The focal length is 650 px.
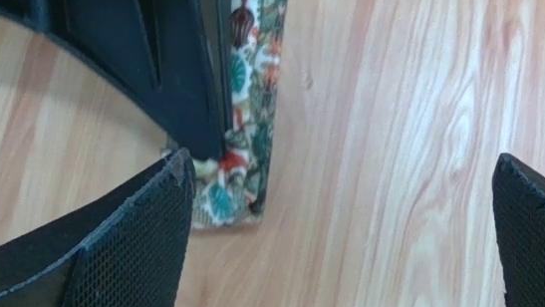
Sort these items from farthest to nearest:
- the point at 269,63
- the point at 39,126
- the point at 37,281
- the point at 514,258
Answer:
the point at 39,126 > the point at 269,63 > the point at 514,258 > the point at 37,281

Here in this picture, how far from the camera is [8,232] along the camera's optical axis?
289mm

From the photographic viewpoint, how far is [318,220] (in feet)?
0.916

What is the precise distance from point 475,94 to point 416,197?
5.4 centimetres

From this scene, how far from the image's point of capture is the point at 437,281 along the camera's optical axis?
27.1 centimetres

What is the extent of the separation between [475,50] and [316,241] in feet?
0.368

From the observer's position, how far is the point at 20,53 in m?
0.302

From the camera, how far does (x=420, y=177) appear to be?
10.96 inches

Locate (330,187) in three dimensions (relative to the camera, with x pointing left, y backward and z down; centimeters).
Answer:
(-2.6, -28.1, 1.4)

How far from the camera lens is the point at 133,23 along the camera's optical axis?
24.7 centimetres

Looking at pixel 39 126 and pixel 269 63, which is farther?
pixel 39 126

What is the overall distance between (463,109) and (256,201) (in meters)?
0.100

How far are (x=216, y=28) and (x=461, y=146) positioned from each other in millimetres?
118

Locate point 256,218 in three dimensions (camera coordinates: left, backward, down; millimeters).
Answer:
(6, -277, 27)

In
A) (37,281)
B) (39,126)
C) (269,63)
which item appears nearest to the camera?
(37,281)

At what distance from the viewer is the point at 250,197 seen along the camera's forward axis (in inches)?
10.50

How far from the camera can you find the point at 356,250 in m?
0.276

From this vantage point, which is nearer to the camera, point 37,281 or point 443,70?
point 37,281

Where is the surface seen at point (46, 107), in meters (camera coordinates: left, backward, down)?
(0.099, -0.297, -0.021)

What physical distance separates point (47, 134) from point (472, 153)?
7.34 inches

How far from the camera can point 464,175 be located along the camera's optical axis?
27.7 cm

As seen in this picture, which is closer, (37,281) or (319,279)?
(37,281)

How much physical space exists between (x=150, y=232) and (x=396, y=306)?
17.3 cm
